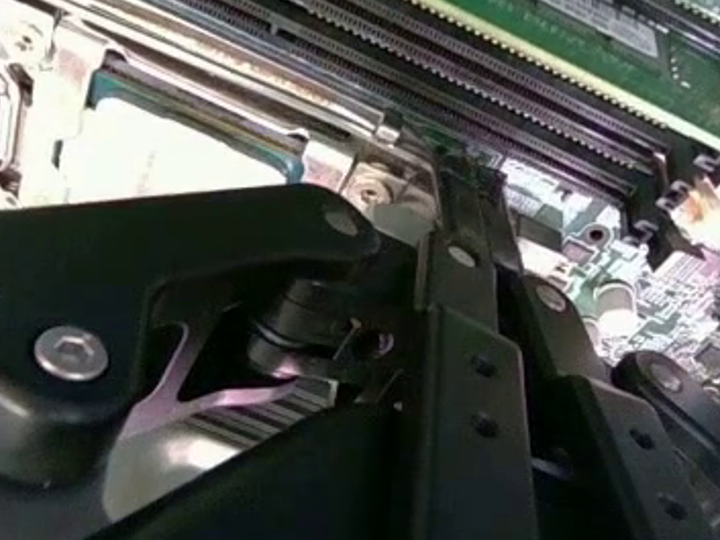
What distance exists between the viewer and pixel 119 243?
0.300 ft

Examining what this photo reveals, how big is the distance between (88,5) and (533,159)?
0.275 ft

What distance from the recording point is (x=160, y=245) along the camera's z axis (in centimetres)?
9.4

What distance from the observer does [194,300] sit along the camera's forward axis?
0.317ft

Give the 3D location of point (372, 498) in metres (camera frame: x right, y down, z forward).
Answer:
(0.001, 0.022, 0.080)

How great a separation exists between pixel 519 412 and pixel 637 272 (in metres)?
0.087

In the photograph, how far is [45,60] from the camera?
0.489 ft

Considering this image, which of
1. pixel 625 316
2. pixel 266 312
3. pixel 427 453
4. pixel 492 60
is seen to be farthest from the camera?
pixel 625 316

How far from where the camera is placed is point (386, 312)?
11.5 cm

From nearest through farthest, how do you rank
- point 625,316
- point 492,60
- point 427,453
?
point 427,453
point 492,60
point 625,316

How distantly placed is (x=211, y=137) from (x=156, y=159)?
0.046 feet

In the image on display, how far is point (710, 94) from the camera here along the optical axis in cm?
11.2

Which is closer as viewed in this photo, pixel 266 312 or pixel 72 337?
pixel 72 337

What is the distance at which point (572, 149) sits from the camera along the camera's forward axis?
143mm

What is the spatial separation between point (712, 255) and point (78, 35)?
5.00 inches

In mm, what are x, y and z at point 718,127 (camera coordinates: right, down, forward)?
(48, -19, 106)

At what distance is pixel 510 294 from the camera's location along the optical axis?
0.415 feet

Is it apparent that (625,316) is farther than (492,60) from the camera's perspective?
Yes

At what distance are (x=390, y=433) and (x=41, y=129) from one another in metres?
0.107

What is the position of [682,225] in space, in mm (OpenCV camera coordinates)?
(54, -8, 134)

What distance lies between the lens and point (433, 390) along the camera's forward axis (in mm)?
86
